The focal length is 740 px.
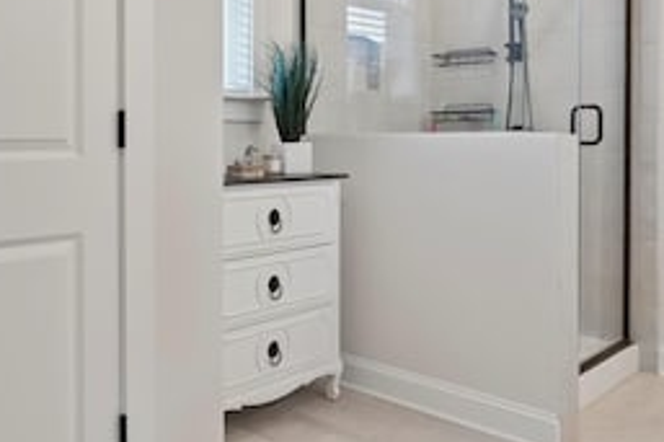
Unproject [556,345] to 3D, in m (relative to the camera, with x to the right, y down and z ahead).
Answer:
(0.69, 0.39, 2.68)

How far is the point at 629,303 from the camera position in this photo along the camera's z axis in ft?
12.1

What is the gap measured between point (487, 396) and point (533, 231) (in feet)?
1.99

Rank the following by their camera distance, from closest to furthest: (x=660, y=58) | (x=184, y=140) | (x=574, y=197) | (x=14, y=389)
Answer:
(x=14, y=389) < (x=184, y=140) < (x=574, y=197) < (x=660, y=58)

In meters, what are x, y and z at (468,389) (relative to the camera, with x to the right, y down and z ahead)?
(0.45, 0.58, 2.87)

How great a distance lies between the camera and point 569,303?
2.75m

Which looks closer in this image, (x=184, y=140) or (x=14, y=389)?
(x=14, y=389)

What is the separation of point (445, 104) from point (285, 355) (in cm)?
116

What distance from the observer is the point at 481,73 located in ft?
9.84

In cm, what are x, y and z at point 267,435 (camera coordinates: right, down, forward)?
(-24, 73, 264)

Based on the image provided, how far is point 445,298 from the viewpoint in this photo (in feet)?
9.52

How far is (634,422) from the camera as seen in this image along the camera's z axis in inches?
120

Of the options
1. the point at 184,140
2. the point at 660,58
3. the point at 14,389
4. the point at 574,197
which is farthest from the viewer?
the point at 660,58

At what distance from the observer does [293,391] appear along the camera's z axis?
116 inches

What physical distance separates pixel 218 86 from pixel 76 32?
0.46 metres

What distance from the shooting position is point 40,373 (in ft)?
5.02

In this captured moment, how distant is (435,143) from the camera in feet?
9.47

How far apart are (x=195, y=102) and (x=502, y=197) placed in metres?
1.31

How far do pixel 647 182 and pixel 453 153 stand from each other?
1192 millimetres

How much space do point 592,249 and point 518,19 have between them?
99 centimetres

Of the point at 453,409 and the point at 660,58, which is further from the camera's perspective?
the point at 660,58

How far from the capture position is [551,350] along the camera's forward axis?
2.68 m

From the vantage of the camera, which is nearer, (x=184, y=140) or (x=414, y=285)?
(x=184, y=140)
